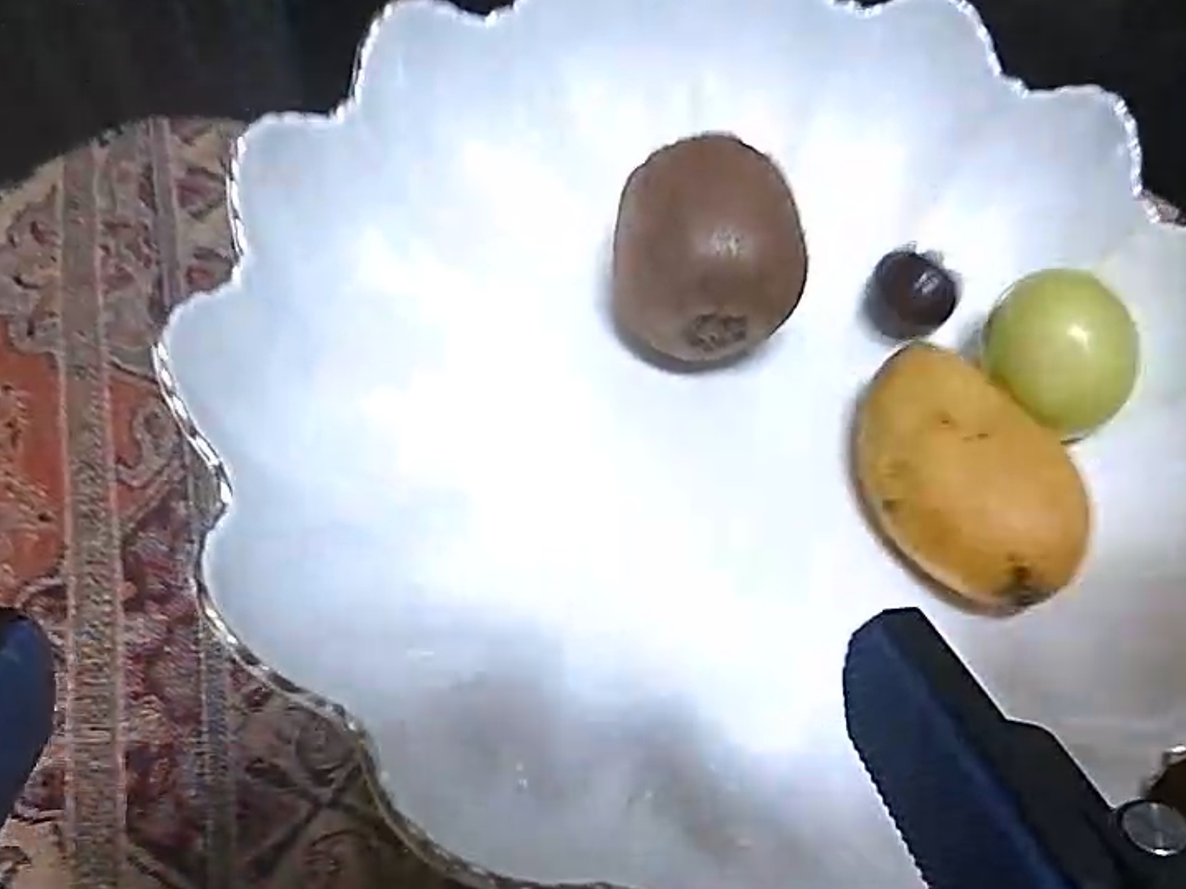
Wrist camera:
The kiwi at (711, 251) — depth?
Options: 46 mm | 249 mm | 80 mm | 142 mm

249 mm

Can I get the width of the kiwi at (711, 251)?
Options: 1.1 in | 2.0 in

2.0 in

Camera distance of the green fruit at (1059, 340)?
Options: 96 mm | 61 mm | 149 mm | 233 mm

233 mm

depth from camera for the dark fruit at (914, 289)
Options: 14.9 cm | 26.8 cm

26.8 cm

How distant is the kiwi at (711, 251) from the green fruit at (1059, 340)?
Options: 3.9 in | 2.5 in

3.9 in

